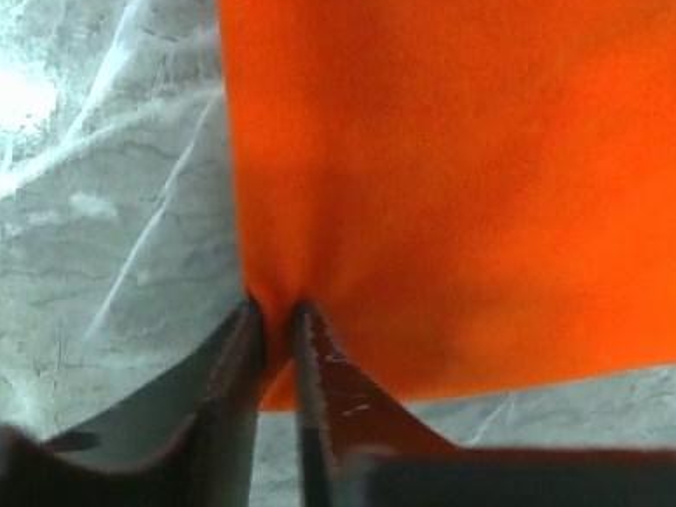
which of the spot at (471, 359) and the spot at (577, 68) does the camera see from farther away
spot at (471, 359)
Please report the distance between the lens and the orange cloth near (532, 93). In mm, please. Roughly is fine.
136
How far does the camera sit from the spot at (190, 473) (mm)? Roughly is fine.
70
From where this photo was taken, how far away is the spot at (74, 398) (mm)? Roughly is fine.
152
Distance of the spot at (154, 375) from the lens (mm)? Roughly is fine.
153
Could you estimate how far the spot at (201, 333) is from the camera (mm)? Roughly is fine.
151
